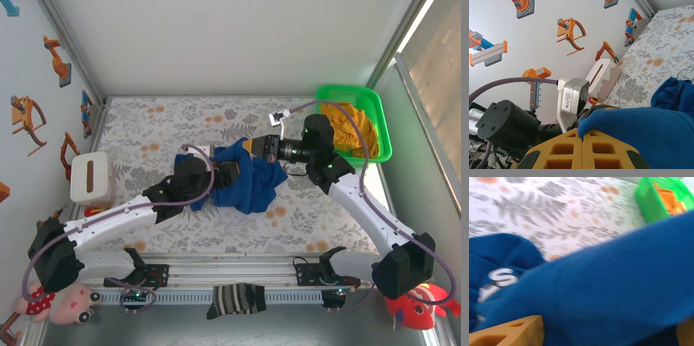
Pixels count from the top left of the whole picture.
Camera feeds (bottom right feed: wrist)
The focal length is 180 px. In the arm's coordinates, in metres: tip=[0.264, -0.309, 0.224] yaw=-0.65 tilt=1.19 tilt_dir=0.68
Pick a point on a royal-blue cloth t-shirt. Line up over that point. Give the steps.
Royal-blue cloth t-shirt: pixel (636, 284)
Going straight down, the gripper lands at: (610, 323)
Gap right in the picture: about -0.006 m, after correcting for the viewing angle (in raw pixels, the point is right of the landing spot)
Gap up in the picture: about 0.005 m
Picture right, in the arm's axes = (cos(yaw), sin(yaw)) = (cos(-0.65), sin(-0.65)) = (0.796, -0.605)
Picture up, in the arm's axes = (-sin(yaw), cos(yaw)) = (0.605, 0.796)
Move = gap right * picture right + gap up * picture up = -0.006 * (0.796, -0.605) + 0.005 * (0.605, 0.796) = (-0.002, 0.008) m
Goal = tip + move = (0.264, -0.309) + (-0.002, 0.008) = (0.262, -0.301) m
Distance to move = sqrt((-0.002)^2 + 0.008^2) = 0.008 m
Lined up before the move (within 0.02 m)? 0.008 < 0.02, so yes
